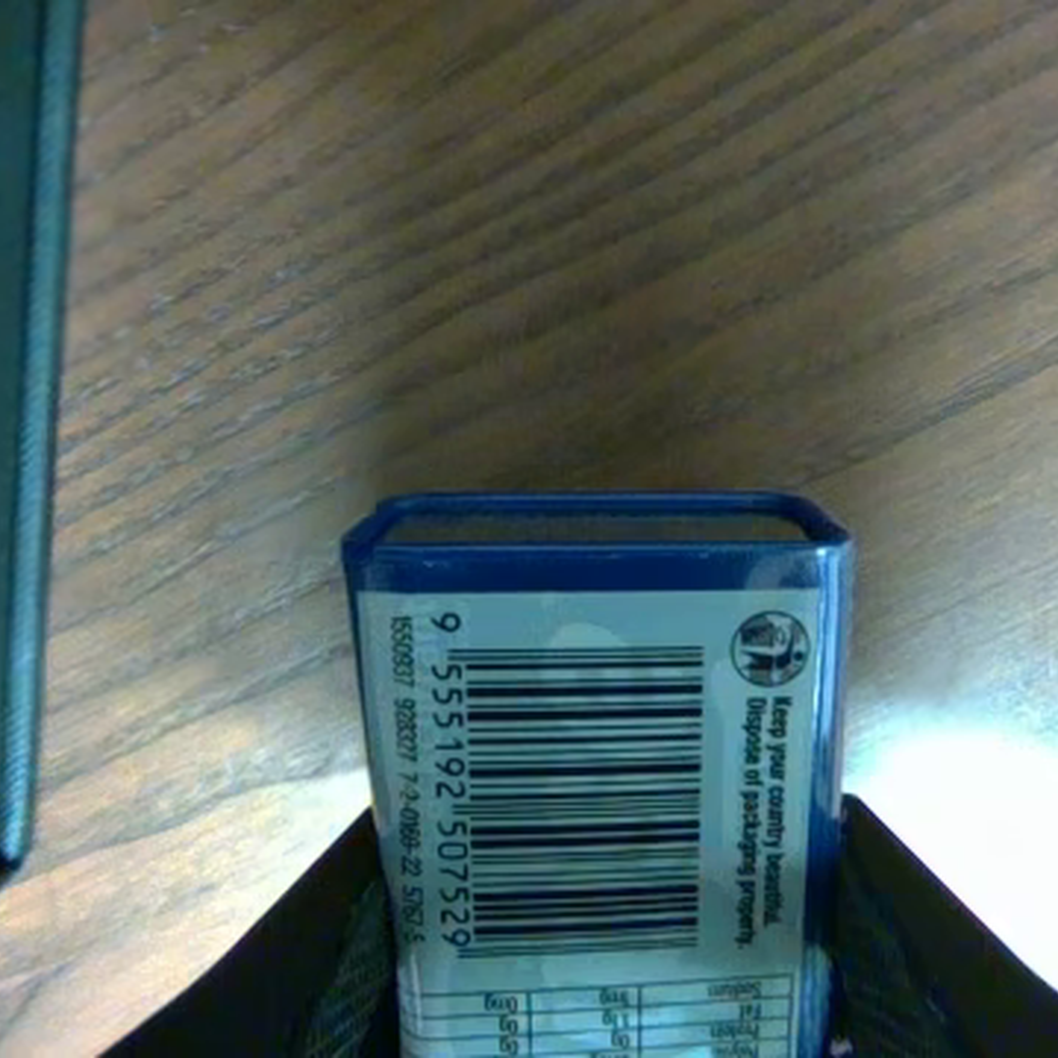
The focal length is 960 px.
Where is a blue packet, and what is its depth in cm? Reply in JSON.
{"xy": [598, 553], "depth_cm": 7.0}
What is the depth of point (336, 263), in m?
0.108
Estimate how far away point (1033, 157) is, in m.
0.099
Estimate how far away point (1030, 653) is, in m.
0.108
